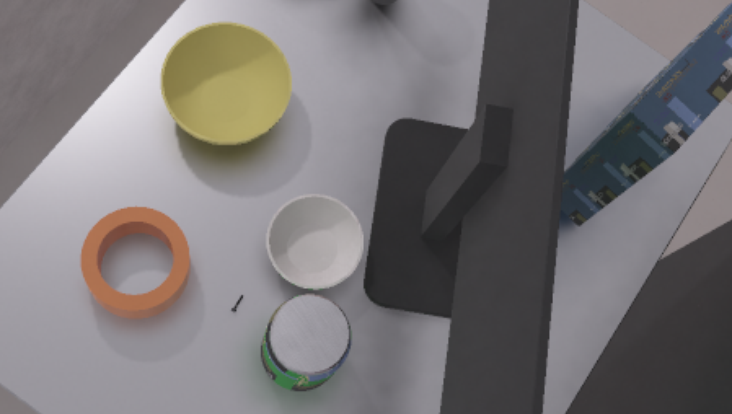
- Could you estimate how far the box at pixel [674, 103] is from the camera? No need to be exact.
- 991 millimeters
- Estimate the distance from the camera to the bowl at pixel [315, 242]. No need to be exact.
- 1180 millimeters
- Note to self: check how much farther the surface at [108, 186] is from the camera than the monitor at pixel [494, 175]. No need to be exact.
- 205 millimeters
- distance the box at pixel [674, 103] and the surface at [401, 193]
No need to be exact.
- 334 millimeters
